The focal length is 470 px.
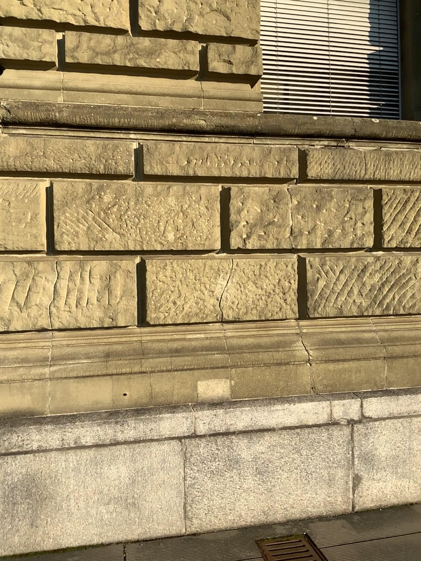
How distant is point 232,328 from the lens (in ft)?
10.9

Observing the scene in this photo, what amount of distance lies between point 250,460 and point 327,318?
115 centimetres

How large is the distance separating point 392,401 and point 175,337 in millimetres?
1590

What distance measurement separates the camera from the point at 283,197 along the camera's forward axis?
3.33 metres

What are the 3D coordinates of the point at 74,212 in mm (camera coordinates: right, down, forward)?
(-881, -403, 3039)

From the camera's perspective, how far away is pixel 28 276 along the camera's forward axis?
118 inches

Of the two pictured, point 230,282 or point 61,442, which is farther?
point 230,282

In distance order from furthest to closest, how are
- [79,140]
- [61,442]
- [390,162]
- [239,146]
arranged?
1. [390,162]
2. [239,146]
3. [79,140]
4. [61,442]

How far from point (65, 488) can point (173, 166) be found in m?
2.16

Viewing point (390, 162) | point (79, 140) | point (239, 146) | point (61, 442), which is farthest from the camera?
point (390, 162)

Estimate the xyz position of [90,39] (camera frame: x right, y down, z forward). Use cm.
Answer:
(-82, -160, 317)

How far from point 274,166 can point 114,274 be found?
1355 millimetres

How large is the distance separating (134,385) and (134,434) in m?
0.30

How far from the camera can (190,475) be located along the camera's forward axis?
2.99 meters

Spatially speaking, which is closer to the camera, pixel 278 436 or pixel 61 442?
pixel 61 442

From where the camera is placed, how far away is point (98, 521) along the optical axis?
287cm

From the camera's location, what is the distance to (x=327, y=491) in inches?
125

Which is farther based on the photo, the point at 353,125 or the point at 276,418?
the point at 353,125

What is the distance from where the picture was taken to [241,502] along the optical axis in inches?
120

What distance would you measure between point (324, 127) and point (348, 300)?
4.20ft

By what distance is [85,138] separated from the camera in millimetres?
3070

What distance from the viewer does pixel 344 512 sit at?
3170 mm

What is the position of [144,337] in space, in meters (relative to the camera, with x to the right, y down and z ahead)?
(-0.44, 0.43, 3.18)
